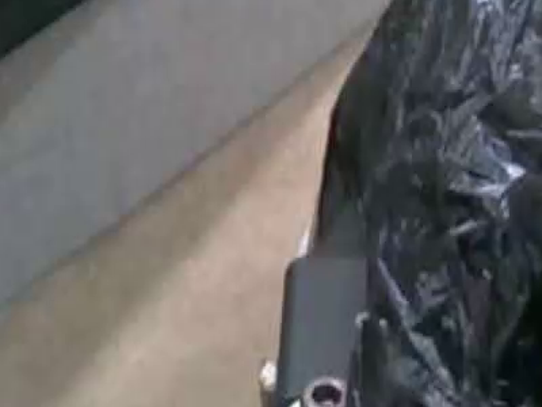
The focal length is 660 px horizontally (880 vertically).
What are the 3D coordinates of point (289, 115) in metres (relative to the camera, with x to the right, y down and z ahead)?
(0.020, -0.068, 0.695)

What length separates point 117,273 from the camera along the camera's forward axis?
22.46 inches

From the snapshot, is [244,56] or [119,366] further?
[244,56]

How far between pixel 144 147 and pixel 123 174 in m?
0.025

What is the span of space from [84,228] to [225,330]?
0.137m

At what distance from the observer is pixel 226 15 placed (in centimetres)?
59.4

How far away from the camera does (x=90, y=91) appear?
0.514m

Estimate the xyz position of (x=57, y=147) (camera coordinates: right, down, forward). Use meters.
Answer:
(-0.160, -0.031, 0.514)

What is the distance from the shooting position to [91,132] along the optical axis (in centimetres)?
53.3

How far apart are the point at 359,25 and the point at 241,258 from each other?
0.997ft

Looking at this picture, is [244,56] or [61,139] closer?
[61,139]

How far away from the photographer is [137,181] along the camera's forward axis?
1.942 feet

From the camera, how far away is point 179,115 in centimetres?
59.9

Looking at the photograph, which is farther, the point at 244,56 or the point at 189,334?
the point at 244,56

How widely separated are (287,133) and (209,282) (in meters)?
0.169

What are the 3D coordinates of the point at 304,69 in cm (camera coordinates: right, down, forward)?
(3.7, -10.8, 72.5)

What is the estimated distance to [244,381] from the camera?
0.514m

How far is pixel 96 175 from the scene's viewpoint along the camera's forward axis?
556 millimetres

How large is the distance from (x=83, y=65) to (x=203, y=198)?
0.163m

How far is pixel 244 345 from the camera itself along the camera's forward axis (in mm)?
535

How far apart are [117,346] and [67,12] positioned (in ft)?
0.639
